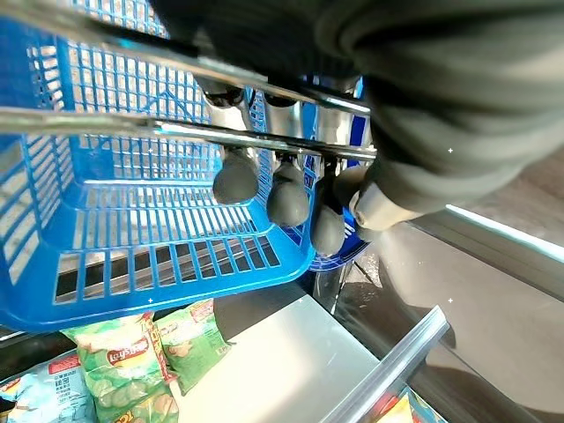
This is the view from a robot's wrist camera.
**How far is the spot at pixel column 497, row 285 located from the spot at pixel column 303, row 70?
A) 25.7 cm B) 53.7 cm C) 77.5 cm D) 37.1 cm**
C)

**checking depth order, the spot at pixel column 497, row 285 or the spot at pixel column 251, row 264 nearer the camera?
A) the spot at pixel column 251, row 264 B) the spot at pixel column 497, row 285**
A)

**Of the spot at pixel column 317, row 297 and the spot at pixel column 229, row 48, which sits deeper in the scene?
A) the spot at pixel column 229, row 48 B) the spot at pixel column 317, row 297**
B)

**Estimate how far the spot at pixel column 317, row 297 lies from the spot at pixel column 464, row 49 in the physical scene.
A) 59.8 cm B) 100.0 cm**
B)

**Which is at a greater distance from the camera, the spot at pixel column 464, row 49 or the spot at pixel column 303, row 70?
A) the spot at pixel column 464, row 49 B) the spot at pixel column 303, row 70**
B)

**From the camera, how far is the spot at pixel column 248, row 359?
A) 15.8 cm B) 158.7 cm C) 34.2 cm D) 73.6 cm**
D)

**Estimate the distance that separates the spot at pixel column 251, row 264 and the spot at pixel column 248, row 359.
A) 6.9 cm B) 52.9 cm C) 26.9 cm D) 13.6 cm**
B)

